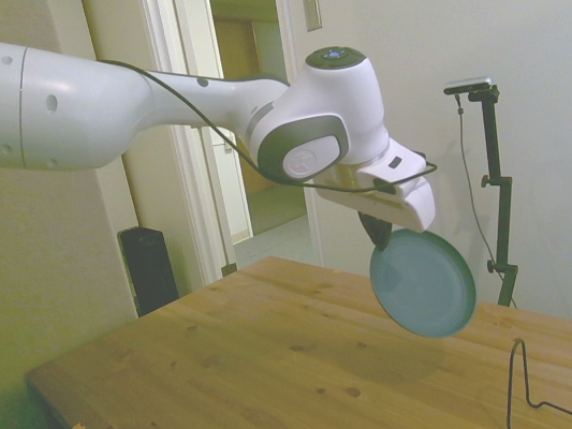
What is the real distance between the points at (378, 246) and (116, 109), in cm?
44.2
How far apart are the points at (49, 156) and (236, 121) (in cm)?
22.0
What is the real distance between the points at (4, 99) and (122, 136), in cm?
9.5
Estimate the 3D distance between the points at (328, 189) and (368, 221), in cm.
8.1
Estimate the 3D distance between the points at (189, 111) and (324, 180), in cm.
22.5
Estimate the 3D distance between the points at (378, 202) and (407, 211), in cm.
4.7
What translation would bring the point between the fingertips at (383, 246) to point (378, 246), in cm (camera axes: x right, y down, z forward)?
-1.0, -0.1, -1.2
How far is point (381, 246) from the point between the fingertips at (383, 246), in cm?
2.0
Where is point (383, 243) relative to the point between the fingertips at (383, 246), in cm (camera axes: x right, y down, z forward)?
-0.3, -0.6, -2.8
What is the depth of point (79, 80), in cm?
36.4
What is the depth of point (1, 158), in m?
0.360
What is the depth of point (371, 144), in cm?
52.2
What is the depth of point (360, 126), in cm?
49.5
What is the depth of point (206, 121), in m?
0.538
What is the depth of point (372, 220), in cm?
65.4
